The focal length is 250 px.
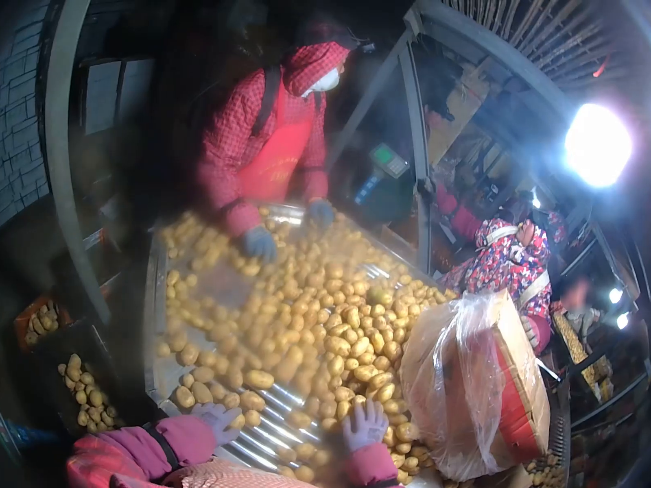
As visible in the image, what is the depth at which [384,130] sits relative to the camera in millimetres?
1508

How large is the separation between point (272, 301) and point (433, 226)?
2348 mm

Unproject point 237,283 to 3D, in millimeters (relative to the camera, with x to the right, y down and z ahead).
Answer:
(-252, 113, 685)

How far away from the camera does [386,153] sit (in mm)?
1391

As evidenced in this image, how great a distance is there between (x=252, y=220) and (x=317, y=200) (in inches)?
13.32

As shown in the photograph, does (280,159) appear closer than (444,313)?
No

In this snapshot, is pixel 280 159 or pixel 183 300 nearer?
pixel 183 300

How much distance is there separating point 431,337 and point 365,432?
0.890ft

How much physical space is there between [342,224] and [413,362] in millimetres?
668

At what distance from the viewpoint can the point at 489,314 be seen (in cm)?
42.0

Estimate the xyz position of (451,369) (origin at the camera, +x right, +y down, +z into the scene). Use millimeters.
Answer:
(265, 266, 433)

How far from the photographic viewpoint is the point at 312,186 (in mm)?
1014

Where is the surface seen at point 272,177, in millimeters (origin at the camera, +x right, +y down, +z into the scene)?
(-198, -249, 897)

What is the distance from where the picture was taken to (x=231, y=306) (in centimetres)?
61.4

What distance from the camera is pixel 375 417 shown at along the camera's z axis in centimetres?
45.1

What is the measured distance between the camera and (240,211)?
2.430 feet

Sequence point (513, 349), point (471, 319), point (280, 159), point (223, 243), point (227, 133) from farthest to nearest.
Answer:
point (280, 159), point (223, 243), point (227, 133), point (471, 319), point (513, 349)

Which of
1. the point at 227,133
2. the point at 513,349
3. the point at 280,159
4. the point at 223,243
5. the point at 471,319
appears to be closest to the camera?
the point at 513,349

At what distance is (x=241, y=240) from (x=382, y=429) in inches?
25.45

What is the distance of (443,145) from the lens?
6.408ft

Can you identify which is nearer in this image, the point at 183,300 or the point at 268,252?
the point at 183,300

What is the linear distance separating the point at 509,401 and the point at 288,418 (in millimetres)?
486

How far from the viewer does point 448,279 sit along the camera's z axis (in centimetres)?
117.8
